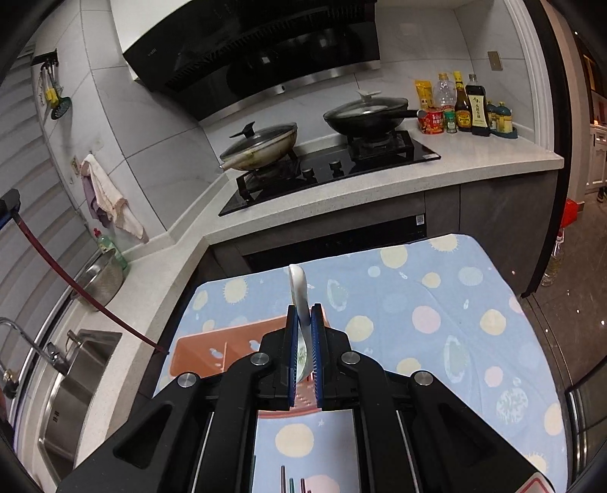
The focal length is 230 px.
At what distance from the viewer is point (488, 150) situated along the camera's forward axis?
21.80 inches

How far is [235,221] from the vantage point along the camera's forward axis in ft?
2.27

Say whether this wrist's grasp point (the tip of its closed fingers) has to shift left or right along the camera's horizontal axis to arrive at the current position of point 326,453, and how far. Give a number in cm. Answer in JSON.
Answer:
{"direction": "right", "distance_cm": 2.5}

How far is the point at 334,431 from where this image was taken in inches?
9.26

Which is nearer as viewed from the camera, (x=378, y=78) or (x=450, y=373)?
(x=450, y=373)

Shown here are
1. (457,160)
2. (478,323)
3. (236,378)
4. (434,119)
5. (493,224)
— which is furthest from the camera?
(434,119)

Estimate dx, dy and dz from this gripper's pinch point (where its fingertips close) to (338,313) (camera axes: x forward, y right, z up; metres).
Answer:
(0.260, 0.057, -0.063)

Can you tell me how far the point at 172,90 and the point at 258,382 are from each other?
1.11m

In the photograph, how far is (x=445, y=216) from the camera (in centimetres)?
61.3

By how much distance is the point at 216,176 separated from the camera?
3.598 ft

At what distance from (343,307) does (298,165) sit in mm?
685

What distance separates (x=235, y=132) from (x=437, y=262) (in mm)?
1081

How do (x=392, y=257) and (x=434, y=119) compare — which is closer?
(x=392, y=257)

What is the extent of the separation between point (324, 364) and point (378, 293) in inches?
13.15

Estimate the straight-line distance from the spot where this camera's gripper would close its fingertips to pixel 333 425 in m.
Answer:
0.22

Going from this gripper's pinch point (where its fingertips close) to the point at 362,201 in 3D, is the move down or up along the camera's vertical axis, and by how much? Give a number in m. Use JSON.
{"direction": "up", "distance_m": 0.177}

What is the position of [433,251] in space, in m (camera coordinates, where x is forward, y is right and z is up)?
(0.397, 0.243, 0.006)

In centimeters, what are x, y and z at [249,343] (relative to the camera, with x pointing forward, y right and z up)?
(25.8, -6.6, -10.4)

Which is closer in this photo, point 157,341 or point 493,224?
point 157,341

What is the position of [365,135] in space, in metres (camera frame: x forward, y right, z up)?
(0.729, 0.213, 0.418)

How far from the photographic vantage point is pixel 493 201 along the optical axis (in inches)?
21.71

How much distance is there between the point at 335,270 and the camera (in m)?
0.45

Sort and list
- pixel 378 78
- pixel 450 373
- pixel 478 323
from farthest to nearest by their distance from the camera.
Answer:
pixel 378 78
pixel 478 323
pixel 450 373

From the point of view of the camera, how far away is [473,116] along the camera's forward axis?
24.99 inches

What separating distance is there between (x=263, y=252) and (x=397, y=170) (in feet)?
1.58

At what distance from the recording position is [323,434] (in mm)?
236

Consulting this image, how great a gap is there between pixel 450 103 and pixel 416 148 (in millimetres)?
427
